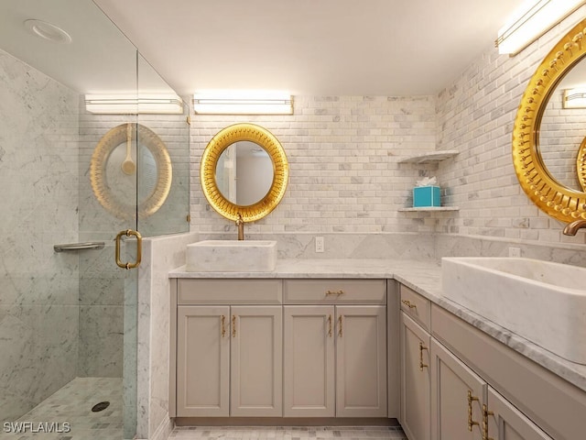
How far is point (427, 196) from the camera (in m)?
2.455
